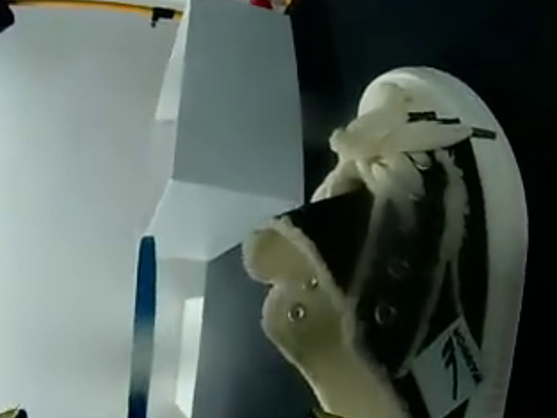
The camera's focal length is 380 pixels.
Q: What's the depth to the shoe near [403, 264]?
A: ~14.1 cm
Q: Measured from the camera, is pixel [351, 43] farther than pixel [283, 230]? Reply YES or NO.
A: YES
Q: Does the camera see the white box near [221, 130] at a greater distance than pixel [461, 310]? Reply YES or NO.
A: YES
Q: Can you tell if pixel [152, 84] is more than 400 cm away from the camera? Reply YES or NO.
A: NO
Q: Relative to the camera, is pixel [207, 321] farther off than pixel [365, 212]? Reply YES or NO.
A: YES
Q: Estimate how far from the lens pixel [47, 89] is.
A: ~145.1 cm
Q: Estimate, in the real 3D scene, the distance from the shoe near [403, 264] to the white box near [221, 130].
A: ~28.0 cm
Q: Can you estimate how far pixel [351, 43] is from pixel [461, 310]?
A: ~28.5 cm
